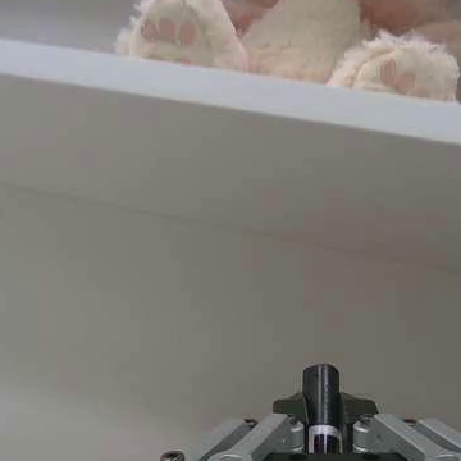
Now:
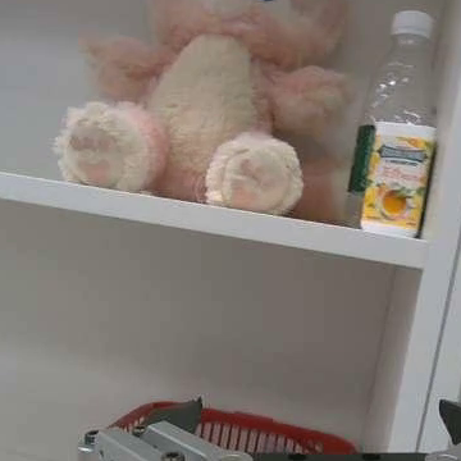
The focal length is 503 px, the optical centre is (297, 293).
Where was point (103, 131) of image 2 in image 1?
[190, 10]
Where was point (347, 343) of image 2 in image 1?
[451, 398]
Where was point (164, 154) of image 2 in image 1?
hidden
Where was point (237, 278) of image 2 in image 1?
[306, 304]
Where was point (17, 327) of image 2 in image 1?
[9, 356]
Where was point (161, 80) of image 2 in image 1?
[250, 29]
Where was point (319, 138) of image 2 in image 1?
hidden
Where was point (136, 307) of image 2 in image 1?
[169, 337]
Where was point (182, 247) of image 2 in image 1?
[238, 263]
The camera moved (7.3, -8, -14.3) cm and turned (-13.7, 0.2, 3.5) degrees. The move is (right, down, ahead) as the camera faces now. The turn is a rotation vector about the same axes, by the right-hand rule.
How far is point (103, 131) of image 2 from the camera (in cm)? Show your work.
Same point in image 1: (190, 10)
Lens distortion: small
Without the rotation = (190, 10) rotated by (13.7, -0.2, -3.5) degrees = (143, -168)
Disparity in y = -168 - 131 = -299 px
Pixels from centre = -168 - 293 = -461 px
Depth = (focal length · move down - pixels from centre · move ahead) / disparity = (503 · (-8) - (-461) · (-14.3)) / (-299) = (-4024 - 6592.3) / (-299) = -10616.3 / (-299) = 35.5 cm
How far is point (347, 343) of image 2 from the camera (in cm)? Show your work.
Same point in image 1: (451, 398)
Lens distortion: small
Without the rotation = (451, 398) rotated by (13.7, -0.2, -3.5) degrees = (449, 267)
Disparity in x = 449 - 347 = 102 px
Pixels from centre = 449 - 297 = 152 px
Depth = (focal length · move right - pixels from centre · move ahead) / disparity = (503 · 7.3 - 152 · (-14.3)) / 102 = (3671.9 - (-2173.6)) / 102 = 5845.5 / 102 = 57.3 cm
